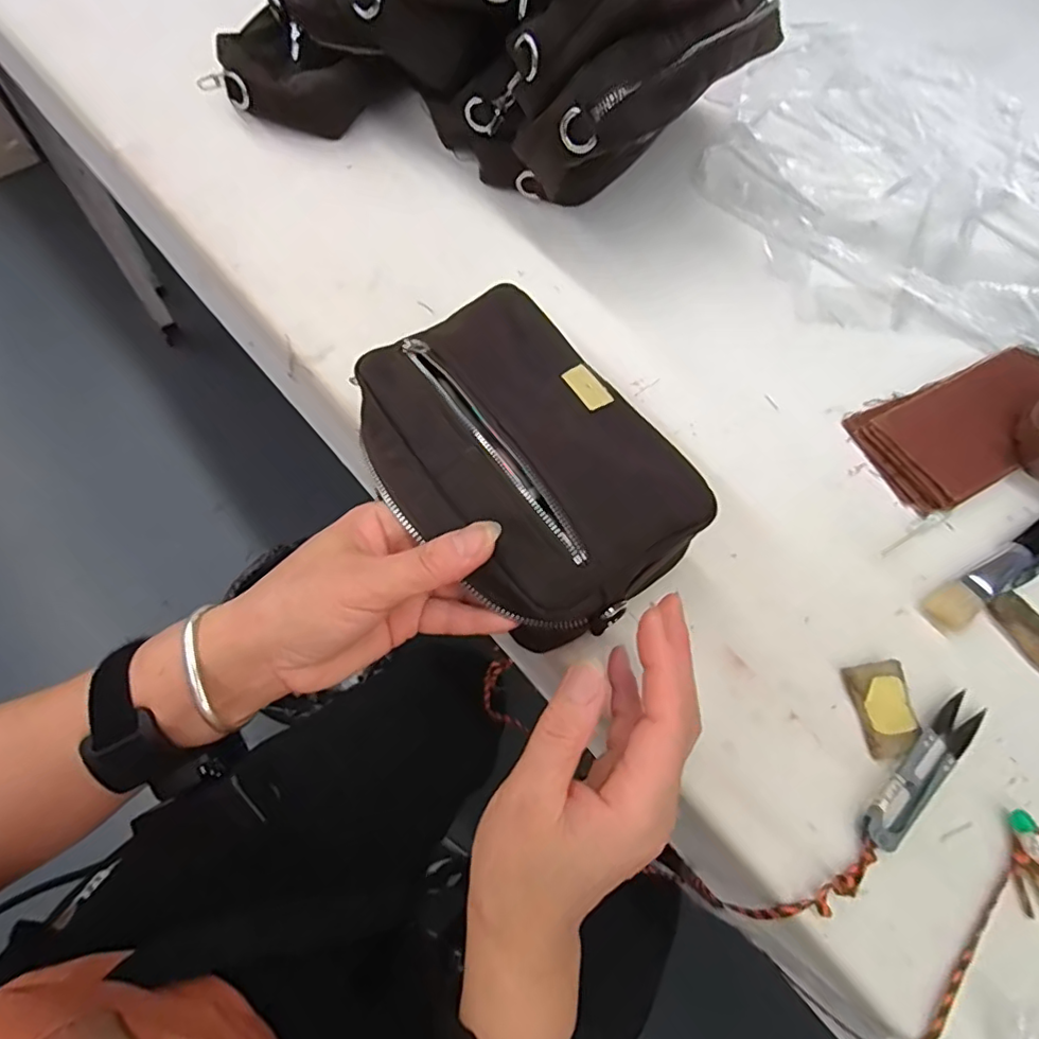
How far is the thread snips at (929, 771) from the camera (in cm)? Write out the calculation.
Edges: (964, 695), (863, 838)
Actual span ≈ 9.0 cm
Span in pixels = √((964 - 863)² + (838 - 695)²) = 175 px
Focal length ≈ 600 px
Depth = focal length × actual span / span in pixels = 600 × 9.0 / 175 = 30.9 cm
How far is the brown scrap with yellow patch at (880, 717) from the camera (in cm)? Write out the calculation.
Edges: (865, 663), (897, 759)
Actual span ≈ 5.4 cm
Span in pixels = √((897 - 865)² + (759 - 663)²) = 101 px
Depth = focal length × actual span / span in pixels = 600 × 5.4 / 101 = 32.1 cm
